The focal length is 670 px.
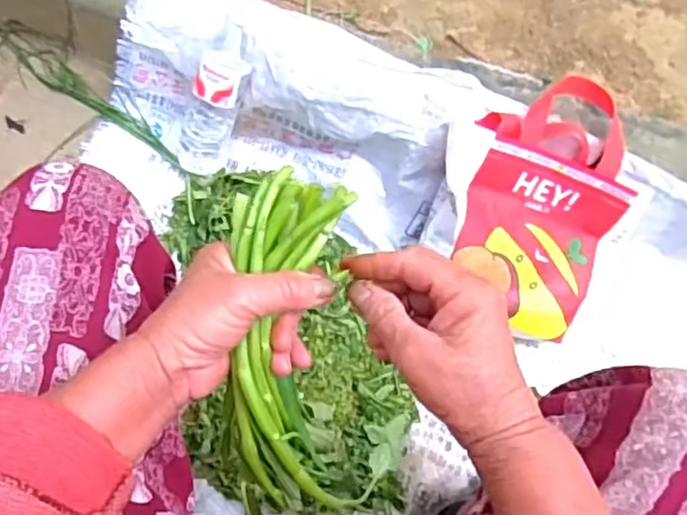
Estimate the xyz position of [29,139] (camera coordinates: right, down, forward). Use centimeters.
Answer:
(-43.1, -16.3, 86.1)

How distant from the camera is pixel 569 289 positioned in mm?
854

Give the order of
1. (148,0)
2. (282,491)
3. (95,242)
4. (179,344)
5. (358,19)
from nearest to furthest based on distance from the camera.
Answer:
1. (179,344)
2. (95,242)
3. (282,491)
4. (148,0)
5. (358,19)

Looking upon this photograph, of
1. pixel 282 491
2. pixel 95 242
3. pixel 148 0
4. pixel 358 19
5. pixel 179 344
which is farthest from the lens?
pixel 358 19

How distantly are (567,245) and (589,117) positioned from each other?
15.5cm

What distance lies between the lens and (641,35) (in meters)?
1.01

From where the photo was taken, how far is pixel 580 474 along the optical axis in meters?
0.36

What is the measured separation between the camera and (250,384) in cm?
38.4

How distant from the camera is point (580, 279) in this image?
2.812 feet

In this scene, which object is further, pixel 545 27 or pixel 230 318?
pixel 545 27

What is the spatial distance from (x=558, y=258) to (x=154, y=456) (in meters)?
0.57

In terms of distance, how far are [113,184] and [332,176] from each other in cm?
50.2

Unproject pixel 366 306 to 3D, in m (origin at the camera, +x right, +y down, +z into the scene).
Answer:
(0.011, 0.027, 0.383)

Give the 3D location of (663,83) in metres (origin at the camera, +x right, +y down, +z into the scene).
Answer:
(0.422, -0.237, 0.987)

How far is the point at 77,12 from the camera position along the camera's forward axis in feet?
2.79

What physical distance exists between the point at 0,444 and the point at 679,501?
34.6 cm

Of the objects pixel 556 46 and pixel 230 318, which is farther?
pixel 556 46

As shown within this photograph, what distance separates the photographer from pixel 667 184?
0.85 meters

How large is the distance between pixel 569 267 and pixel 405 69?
307mm

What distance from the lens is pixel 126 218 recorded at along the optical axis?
41.6 centimetres

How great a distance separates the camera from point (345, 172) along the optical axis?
0.90 meters

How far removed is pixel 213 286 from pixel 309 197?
0.07 m

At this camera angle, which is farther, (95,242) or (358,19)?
(358,19)
